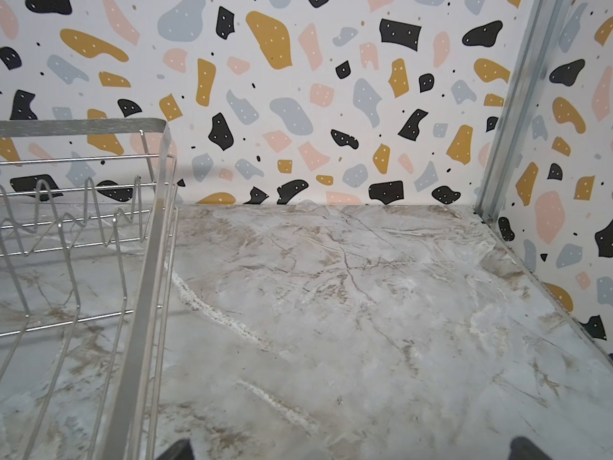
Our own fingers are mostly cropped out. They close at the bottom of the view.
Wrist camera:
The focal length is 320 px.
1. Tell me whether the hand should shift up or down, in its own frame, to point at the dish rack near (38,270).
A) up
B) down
B
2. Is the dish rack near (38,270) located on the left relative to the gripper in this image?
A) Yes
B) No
A
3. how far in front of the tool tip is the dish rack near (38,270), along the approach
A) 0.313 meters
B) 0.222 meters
B
